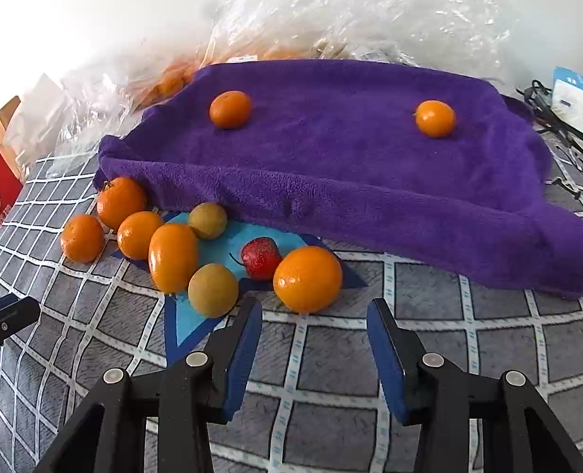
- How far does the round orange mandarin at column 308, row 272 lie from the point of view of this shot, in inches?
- Close to 5.0 inches.
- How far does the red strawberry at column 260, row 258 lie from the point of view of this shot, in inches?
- Close to 5.7 inches.
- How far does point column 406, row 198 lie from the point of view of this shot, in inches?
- Close to 5.1 inches.
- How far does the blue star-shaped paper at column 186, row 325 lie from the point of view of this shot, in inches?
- Close to 5.7 inches.
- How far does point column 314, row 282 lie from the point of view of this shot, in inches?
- Close to 5.0 inches.
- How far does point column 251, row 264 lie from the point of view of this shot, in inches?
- Close to 5.7 inches.
